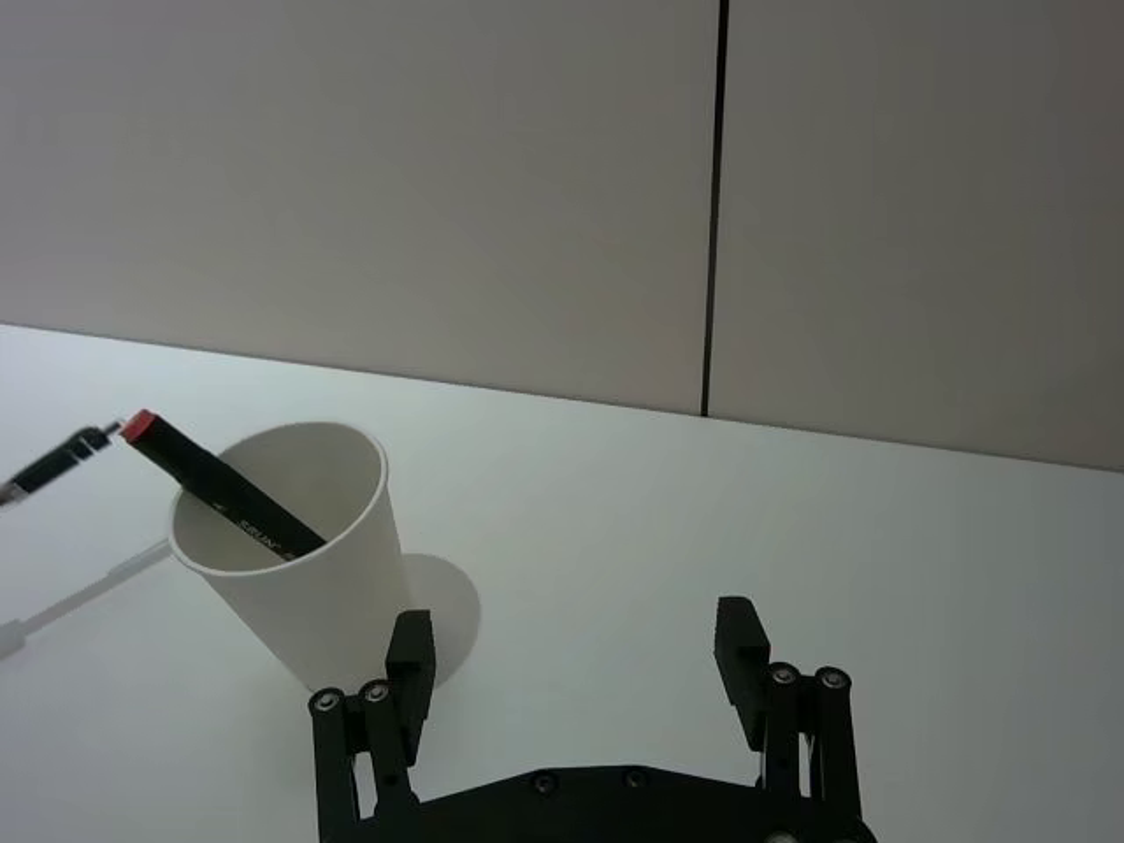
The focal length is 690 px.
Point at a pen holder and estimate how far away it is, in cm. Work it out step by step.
Location: (325, 606)
Edge pixels: (243, 620), (387, 475)
Size in pixels = √((387 - 243)² + (620 - 475)²) = 204 px
Real size ≈ 7.9 cm
Distance = focal length × real size / size in pixels = 690 × 7.9 / 204 = 26.7 cm
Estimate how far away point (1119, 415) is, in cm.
37.6
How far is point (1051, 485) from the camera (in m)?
0.402
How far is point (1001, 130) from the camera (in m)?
0.309
